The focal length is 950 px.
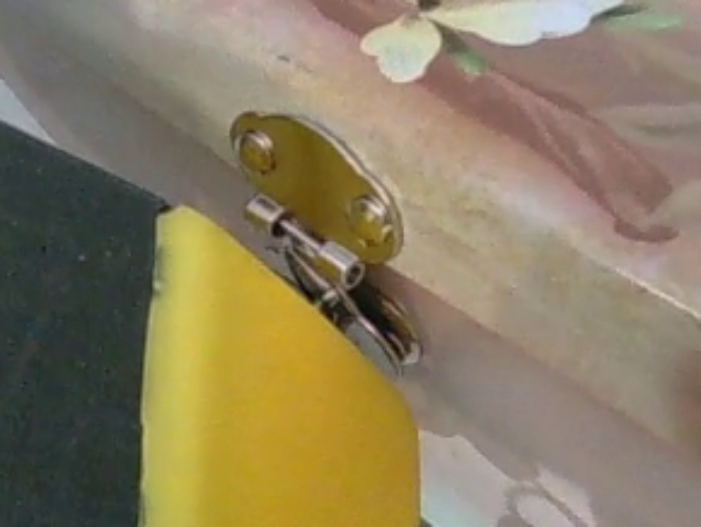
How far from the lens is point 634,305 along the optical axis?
0.074m

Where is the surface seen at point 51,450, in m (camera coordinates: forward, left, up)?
(0.067, 0.022, -0.014)

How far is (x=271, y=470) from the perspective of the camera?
0.077 m

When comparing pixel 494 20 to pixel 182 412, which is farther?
pixel 494 20

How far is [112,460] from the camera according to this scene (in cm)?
6.9

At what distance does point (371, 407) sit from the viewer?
0.090 meters

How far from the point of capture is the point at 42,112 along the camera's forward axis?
14.9cm

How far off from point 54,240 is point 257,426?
0.022 m

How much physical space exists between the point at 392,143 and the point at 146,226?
24 mm

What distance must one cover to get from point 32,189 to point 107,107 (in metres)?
0.055

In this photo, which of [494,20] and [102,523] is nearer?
[102,523]

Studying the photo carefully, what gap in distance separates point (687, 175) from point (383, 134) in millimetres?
25

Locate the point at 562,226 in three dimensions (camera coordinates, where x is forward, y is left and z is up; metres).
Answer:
(0.077, -0.016, 0.003)

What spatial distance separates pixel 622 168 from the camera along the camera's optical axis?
8.0 cm

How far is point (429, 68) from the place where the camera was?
91 mm

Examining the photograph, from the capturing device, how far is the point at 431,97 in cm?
8.9

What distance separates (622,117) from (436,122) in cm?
1.5

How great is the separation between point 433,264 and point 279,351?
1.8 cm

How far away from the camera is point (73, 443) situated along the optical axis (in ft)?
0.224

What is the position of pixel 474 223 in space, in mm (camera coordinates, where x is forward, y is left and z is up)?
(83, -10, 3)

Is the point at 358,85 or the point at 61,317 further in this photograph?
the point at 358,85
